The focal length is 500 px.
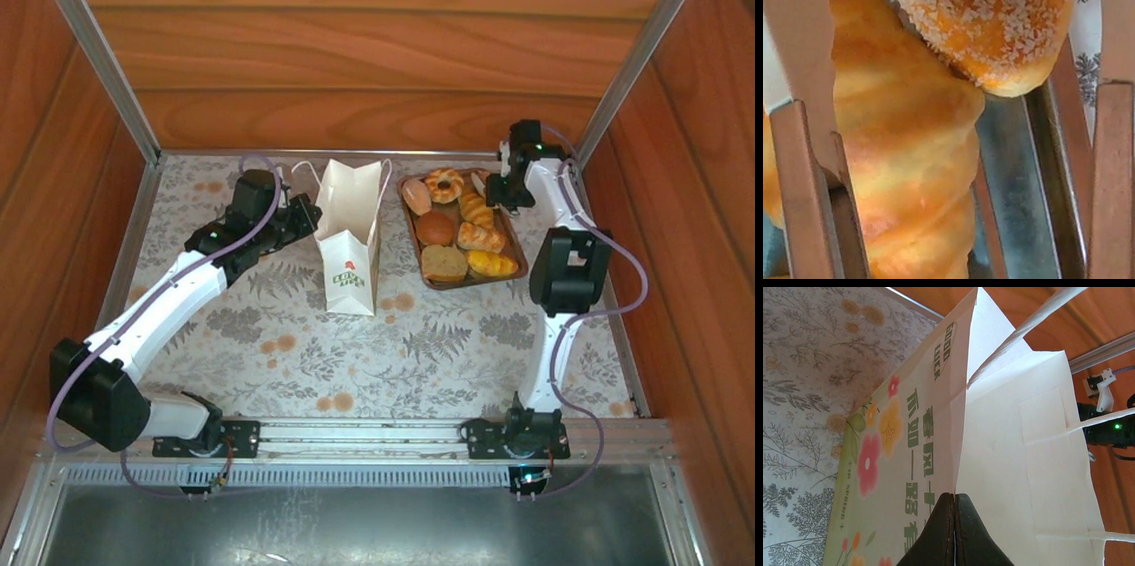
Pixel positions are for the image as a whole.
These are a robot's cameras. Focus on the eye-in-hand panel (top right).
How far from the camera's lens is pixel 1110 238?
0.256 ft

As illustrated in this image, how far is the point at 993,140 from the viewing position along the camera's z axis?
192 millimetres

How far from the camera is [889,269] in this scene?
16.1cm

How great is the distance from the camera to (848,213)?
0.090 metres

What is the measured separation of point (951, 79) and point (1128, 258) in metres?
0.092

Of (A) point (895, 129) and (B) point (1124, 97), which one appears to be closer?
(B) point (1124, 97)

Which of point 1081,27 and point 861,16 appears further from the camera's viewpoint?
point 1081,27

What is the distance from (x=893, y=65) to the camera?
0.149m

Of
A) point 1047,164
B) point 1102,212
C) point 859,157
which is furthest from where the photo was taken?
point 1047,164

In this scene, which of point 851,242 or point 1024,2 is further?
point 1024,2

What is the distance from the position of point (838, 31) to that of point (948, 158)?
0.050 m

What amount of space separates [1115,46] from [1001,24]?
6.1 cm

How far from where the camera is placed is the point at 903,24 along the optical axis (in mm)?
169

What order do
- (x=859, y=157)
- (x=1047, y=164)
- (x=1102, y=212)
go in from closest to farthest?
(x=1102, y=212) < (x=859, y=157) < (x=1047, y=164)

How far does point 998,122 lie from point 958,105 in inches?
1.64

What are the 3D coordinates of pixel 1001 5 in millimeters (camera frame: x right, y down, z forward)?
(15, -39, 145)

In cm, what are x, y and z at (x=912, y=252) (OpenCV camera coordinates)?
(-1.2, 3.6, 15.8)

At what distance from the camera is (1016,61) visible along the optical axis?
0.505 feet

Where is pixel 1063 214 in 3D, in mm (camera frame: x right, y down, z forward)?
(44, 29, 189)

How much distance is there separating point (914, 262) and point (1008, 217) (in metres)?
0.049

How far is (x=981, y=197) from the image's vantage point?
193 millimetres

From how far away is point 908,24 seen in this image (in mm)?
170
